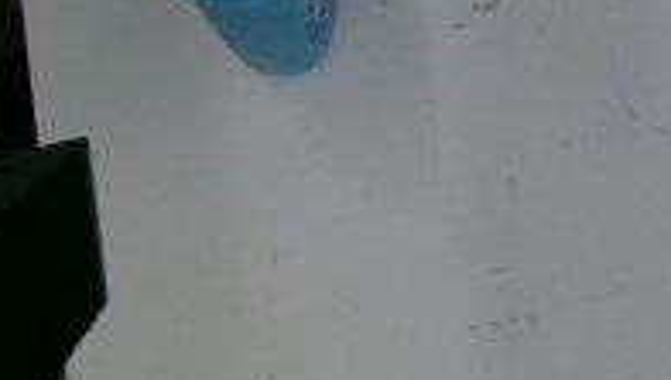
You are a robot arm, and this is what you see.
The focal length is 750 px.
Input: How far back from the lens is the spot at column 285, row 207?
Output: 15.2 inches
Input: Need to know the nearer one: the spot at column 18, row 90 or the spot at column 552, row 135.
Output: the spot at column 552, row 135
Input: depth from camera for the spot at column 491, row 39
Output: 14.9 inches
Input: I'd like the distance from the camera to the spot at column 652, row 83.
Output: 14.7 inches
Input: Depth estimate for the spot at column 326, row 114, please.
Output: 15.1 inches
Input: Estimate the distance from the camera to the spot at column 508, row 292.
Output: 14.9 inches
Input: Next, the distance between the spot at column 552, row 135 and the spot at column 508, row 292.
Output: 3.3 inches
